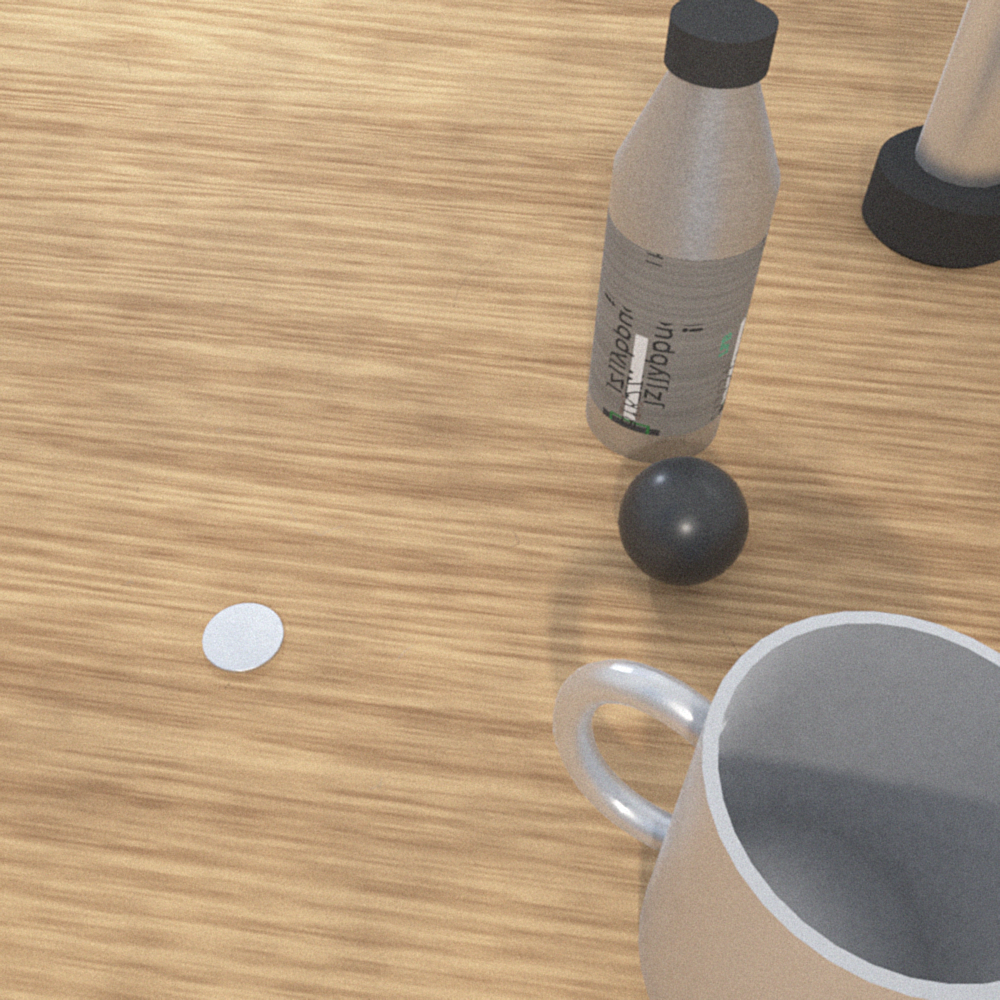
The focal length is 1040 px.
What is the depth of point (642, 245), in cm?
32.2
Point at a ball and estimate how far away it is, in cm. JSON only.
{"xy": [683, 521], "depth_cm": 32.2}
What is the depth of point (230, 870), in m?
0.29
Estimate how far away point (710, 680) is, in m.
0.33
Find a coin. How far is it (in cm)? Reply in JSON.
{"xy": [243, 638], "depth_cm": 33.3}
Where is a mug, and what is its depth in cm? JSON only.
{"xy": [818, 812], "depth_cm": 28.8}
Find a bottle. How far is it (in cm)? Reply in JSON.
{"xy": [685, 236], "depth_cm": 31.2}
